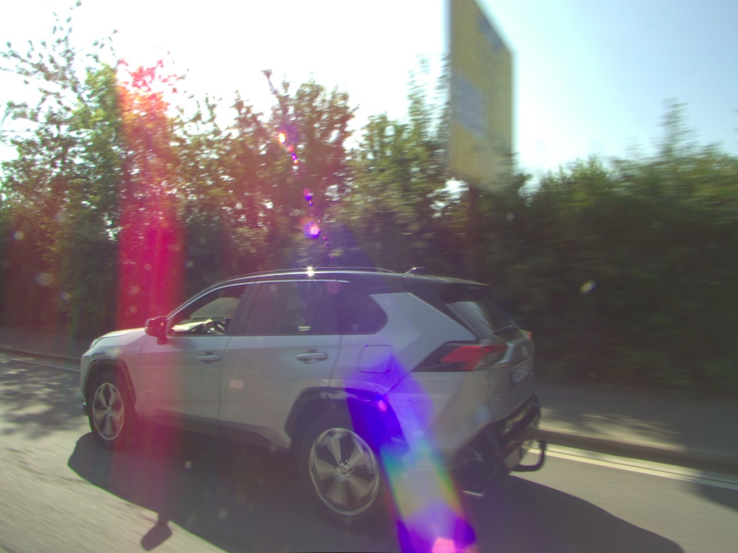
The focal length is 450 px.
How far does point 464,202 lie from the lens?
8.21 metres

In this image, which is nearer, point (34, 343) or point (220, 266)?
point (220, 266)

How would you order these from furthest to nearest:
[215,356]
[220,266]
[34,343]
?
[34,343]
[220,266]
[215,356]

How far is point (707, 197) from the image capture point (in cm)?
655

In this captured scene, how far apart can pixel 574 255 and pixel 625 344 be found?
1.43 metres

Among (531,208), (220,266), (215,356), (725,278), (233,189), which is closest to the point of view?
(215,356)

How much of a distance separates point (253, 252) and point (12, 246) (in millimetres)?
11839

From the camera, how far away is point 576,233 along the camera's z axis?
761 cm

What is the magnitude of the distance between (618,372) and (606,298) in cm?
103

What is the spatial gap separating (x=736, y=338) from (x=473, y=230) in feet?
12.6

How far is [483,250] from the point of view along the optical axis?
7808mm

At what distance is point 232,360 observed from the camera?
3.40m

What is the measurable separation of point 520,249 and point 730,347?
119 inches

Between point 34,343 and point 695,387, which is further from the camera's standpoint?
point 34,343

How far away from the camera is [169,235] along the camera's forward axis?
1193 centimetres

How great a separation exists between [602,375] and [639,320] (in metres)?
0.94

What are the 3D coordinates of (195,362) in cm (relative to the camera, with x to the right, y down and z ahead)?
(-140, 67, 356)

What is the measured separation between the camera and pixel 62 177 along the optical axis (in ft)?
38.3

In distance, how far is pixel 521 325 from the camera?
2.58 m

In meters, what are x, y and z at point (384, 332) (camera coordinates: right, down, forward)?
(0.09, 0.35, 2.93)

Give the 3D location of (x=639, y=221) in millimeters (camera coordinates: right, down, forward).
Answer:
(4066, -797, 7121)

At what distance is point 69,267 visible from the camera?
42.8ft

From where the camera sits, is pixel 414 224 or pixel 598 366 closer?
pixel 598 366
